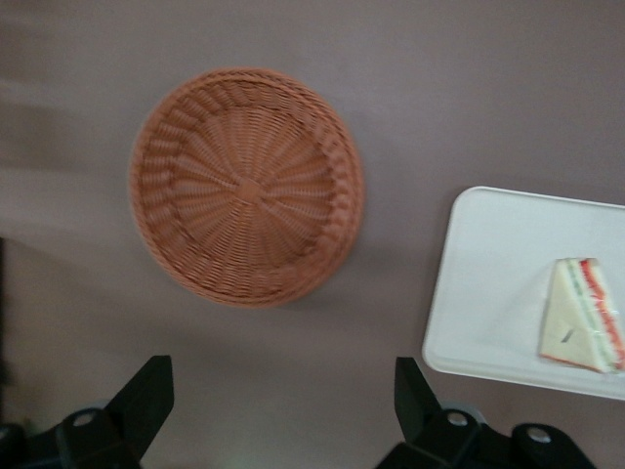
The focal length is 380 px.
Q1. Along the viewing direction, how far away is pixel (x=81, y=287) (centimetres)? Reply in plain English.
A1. The z-distance from the camera to pixel (x=81, y=287) is 56.7 centimetres.

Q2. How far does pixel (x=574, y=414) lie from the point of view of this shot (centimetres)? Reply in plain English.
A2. Along the camera's viewing axis, pixel (x=574, y=414) is 54.6 centimetres out.

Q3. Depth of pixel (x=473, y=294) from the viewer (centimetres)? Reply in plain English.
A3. The camera sees pixel (x=473, y=294) at a depth of 52.2 centimetres.

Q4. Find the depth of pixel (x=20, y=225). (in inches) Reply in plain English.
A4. Relative to the camera, pixel (x=20, y=225) sits at a depth of 21.8 inches.

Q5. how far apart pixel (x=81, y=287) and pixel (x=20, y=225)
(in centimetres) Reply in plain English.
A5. The real-world distance between pixel (x=81, y=287) and pixel (x=20, y=225) is approximately 12.5 centimetres.

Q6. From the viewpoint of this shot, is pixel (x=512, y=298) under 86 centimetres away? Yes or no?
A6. Yes.

